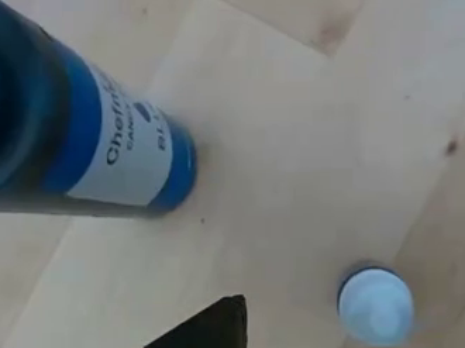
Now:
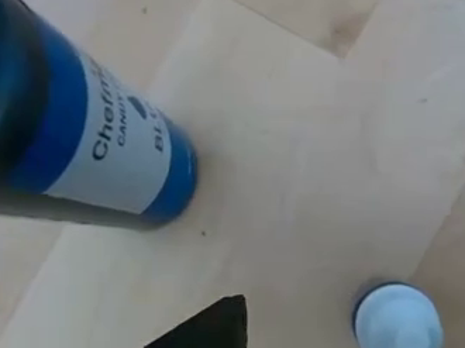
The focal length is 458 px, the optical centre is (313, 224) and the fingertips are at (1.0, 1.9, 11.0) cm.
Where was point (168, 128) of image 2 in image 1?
[169, 127]
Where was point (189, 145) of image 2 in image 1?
[188, 140]
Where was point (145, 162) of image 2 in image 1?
[150, 162]
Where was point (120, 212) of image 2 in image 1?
[128, 206]
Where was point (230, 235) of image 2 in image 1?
[226, 222]
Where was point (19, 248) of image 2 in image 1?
[32, 238]
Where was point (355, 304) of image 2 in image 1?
[339, 286]
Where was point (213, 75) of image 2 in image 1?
[209, 73]
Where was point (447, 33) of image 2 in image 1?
[428, 32]
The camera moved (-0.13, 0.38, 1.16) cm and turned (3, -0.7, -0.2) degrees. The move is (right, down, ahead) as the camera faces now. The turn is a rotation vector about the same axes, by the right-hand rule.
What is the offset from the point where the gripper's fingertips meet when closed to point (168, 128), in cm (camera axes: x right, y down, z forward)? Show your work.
Same point in image 1: (169, 127)
Lens distortion: small
Corrected for the turn = (169, 127) rotated by (-3, 0.7, 0.2) degrees = (177, 152)
Shift in y = 152 - 128 = 24 px
Pixels from centre = 152 - 224 = -72 px
Depth = (focal length · move down - pixels from centre · move ahead) / shift = (458 · 0.38 - (-72) · 1.16) / 24 = (174.04 - (-83.52)) / 24 = 257.56 / 24 = 10.7 cm
Right of the camera = (x - centre x) · depth / focal length = (168 - 313) · 10.7 / 458 = -3.4 cm
Down from the camera = (y - centre y) · depth / focal length = (128 - 224) · 10.7 / 458 = -2.2 cm
Offset = (right, down, depth) - fingertips = (-3.4, -2.2, 10.7) - (1.0, 1.9, 11.0) = (-4.4, -4.1, -0.3) cm
Would the fingertips close on that exact spot? no
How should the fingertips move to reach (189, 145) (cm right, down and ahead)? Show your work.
Same point in image 1: (188, 140)
Lens distortion: small
Corrected for the turn = (188, 140) rotated by (-3, 0.7, 0.2) degrees = (195, 164)
Shift in y = 164 - 145 = 19 px
Pixels from centre = 164 - 224 = -60 px
Depth = (focal length · move down - pixels from centre · move ahead) / shift = (458 · 0.38 - (-60) · 1.16) / 19 = (174.04 - (-69.6)) / 19 = 243.64 / 19 = 12.8 cm
Right of the camera = (x - centre x) · depth / focal length = (189 - 313) · 12.8 / 458 = -3.5 cm
Down from the camera = (y - centre y) · depth / focal length = (145 - 224) · 12.8 / 458 = -2.2 cm
Offset = (right, down, depth) - fingertips = (-3.5, -2.2, 12.8) - (1.0, 1.9, 11.0) = (-4.5, -4.1, 1.8) cm
Would the fingertips close on that exact spot? no
